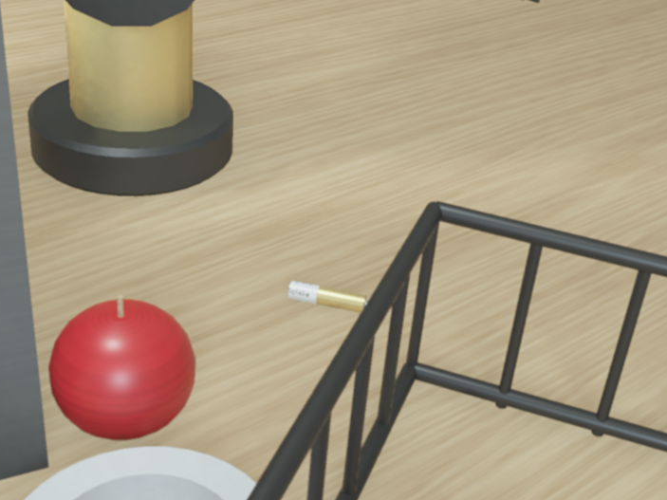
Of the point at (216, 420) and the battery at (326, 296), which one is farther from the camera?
battery at (326, 296)
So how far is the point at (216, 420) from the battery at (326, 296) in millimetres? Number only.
112
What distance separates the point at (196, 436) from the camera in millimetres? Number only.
468
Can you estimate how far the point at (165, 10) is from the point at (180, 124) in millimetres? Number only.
93
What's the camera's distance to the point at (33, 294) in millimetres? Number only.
554
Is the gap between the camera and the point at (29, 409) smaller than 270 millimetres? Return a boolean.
false
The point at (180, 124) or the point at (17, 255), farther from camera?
point at (180, 124)
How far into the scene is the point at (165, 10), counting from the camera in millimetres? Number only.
602
